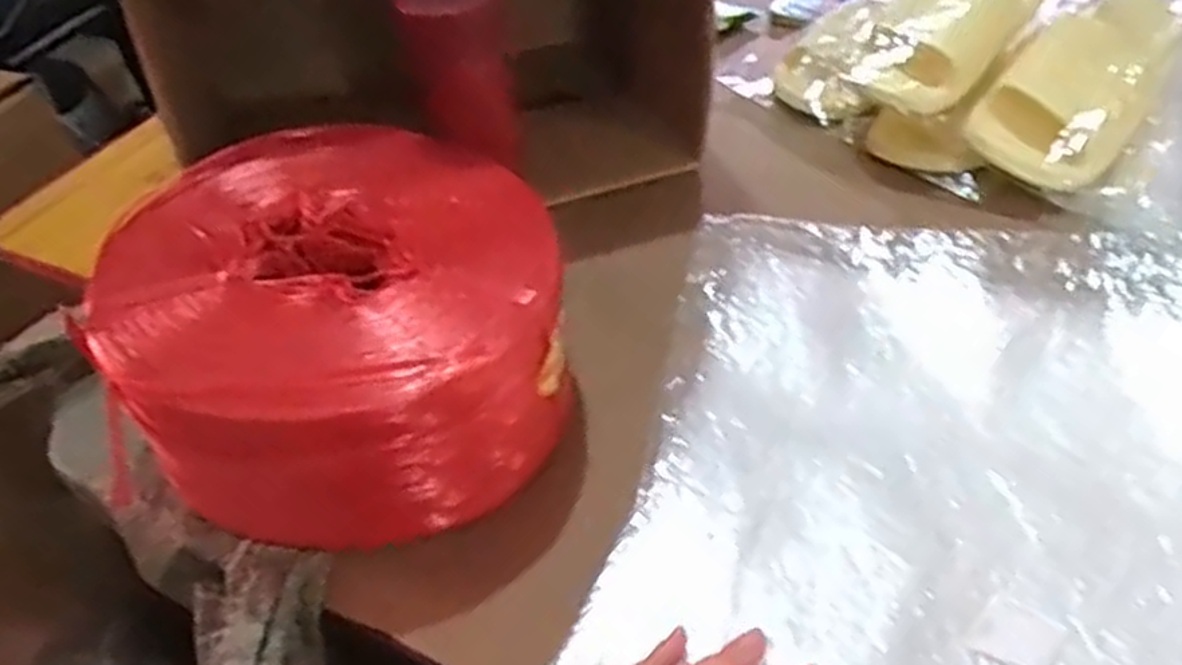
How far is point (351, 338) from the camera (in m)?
0.56
